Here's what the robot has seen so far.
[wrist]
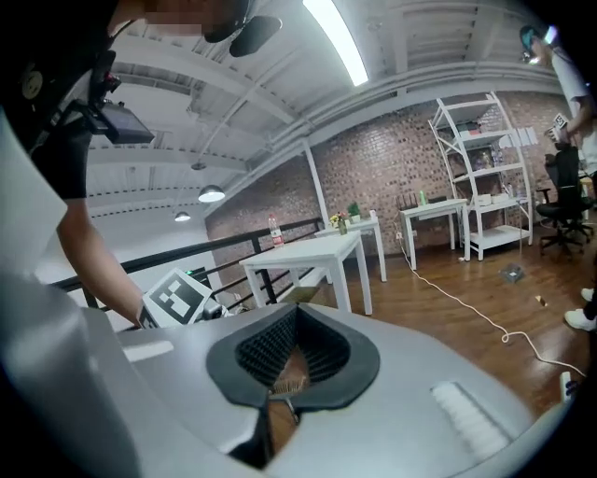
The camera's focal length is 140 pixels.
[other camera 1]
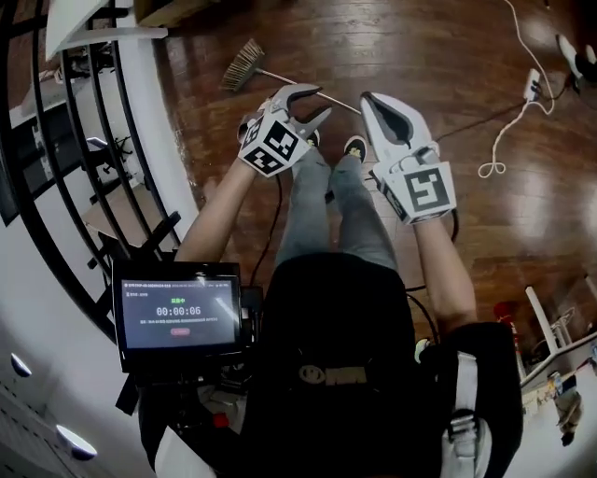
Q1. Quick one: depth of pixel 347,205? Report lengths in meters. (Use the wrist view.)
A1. 2.36

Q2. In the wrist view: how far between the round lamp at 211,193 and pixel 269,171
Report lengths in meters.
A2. 1.43

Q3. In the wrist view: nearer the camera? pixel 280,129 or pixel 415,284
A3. pixel 415,284

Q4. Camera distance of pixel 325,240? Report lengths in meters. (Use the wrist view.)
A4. 1.05

